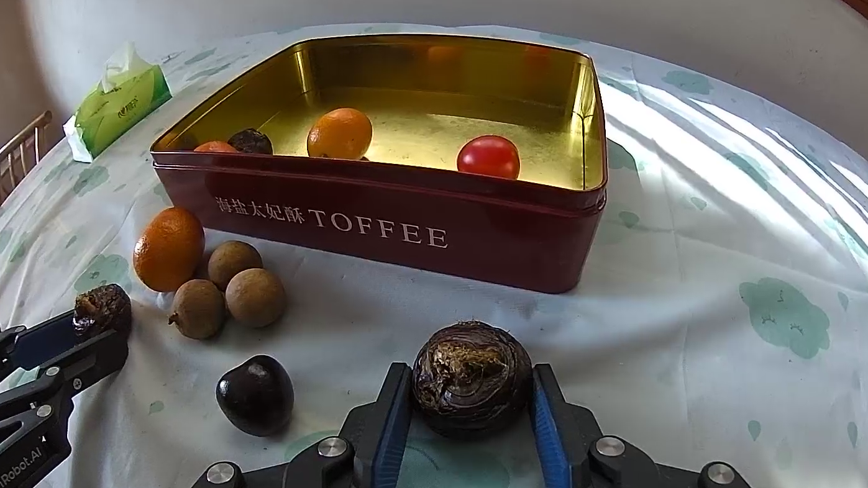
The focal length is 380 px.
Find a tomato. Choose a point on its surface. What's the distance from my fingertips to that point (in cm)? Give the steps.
Where the fingertips would meet: pixel (473, 381), depth ≈ 12.9 cm
Tomato: pixel (491, 156), depth ≈ 17.6 cm
Forward = object depth - fingertip depth = 17.6 - 12.9 = 4.7 cm
Right of the fingertips ≈ 0.9 cm
Down from the fingertips ≈ -9.4 cm
Total distance = √(forward² + right² + down²) = √(4.7² + 0.9² + (-9.4)²) = 10.5 cm
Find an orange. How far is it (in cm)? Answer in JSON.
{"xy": [169, 246], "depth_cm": 13.2}
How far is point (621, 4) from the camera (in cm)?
42.6
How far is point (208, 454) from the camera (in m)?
0.104
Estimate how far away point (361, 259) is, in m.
0.165
